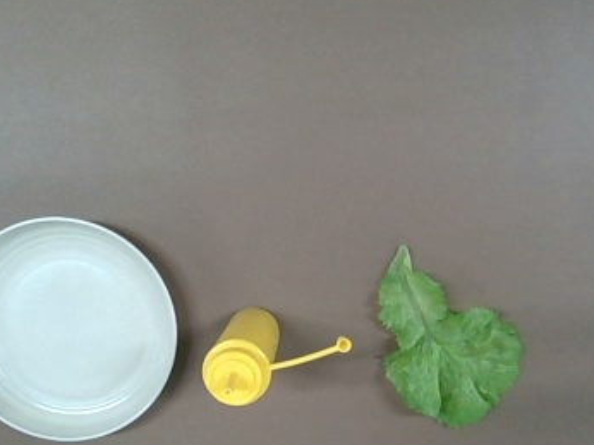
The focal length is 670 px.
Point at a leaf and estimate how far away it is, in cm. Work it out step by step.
Location: (452, 368)
Opposite edges: (379, 306), (502, 396)
Size in the image = sqrt((502 - 379)**2 + (396 - 306)**2) = 152 px
Actual size ~ 14.1 cm
Distance = focal length * actual size / size in the image = 670 * 14.1 / 152 = 62.2 cm
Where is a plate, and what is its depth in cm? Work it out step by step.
Location: (62, 330)
Opposite edges: (61, 219), (61, 440)
Size in the image = 440 - 219 = 221 px
Actual size ~ 19.6 cm
Distance = focal length * actual size / size in the image = 670 * 19.6 / 221 = 59.4 cm
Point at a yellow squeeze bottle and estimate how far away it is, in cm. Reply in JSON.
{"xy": [237, 365], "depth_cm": 45.1}
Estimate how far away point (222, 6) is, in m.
0.559
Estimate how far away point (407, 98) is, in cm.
57.3
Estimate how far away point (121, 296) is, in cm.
58.9
